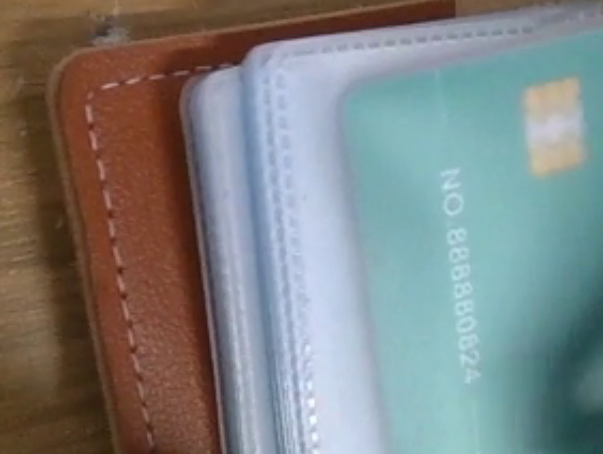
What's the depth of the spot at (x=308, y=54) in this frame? 3.6 in from the camera.
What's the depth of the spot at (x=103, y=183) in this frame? 3.4 in from the camera.
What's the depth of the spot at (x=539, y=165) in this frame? 4.2 in from the camera.
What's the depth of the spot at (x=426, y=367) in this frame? 4.1 in from the camera.
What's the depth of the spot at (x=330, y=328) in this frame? 3.8 in from the camera.
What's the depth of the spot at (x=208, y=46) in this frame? 3.6 in from the camera.
